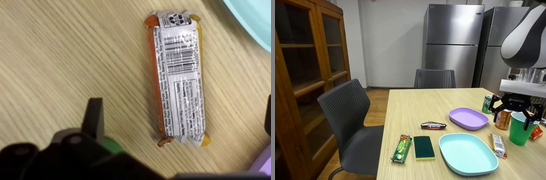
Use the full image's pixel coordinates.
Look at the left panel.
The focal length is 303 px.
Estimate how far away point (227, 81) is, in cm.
27.9
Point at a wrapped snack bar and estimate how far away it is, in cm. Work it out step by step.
Location: (181, 81)
Opposite edges: (155, 81), (201, 77)
Apparent span = √((201 − 155)² + (81 − 77)²) = 46 px
True span ≈ 3.9 cm
Depth = focal length × true span / apparent span = 303 × 3.9 / 46 = 25.7 cm
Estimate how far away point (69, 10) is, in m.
0.26
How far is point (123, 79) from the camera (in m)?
0.28
